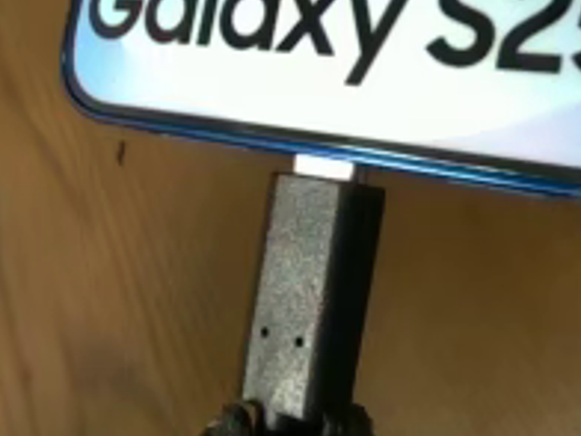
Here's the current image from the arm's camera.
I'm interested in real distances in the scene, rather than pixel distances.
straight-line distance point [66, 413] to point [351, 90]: 40 cm.
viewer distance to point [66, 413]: 46 cm.
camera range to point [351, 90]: 9 cm.
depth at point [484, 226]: 36 cm.
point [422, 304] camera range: 37 cm.
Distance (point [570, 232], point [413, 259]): 6 cm.
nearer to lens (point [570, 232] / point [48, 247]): Point [570, 232].
